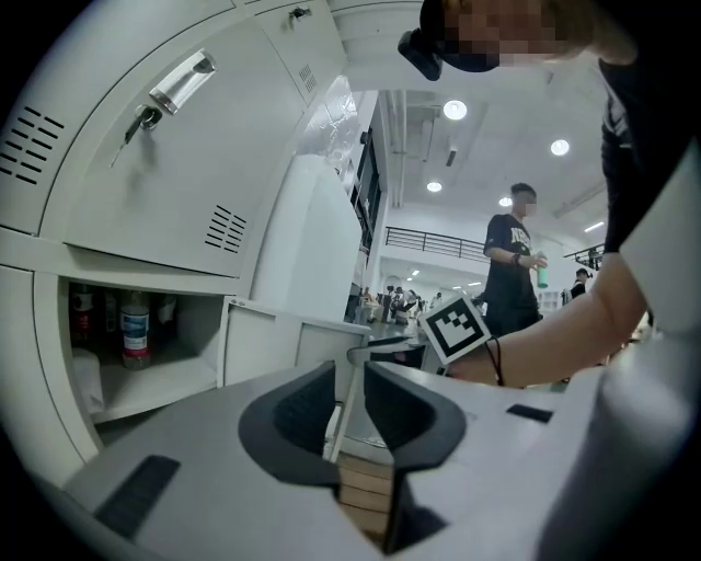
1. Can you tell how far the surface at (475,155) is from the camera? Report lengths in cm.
326.8
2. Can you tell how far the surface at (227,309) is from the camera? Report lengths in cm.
25.8
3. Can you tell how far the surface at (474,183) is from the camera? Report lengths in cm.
423.6
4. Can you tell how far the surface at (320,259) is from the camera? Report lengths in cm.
45.2
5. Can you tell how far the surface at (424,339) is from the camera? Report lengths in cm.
18.8
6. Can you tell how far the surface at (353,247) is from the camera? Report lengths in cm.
74.4
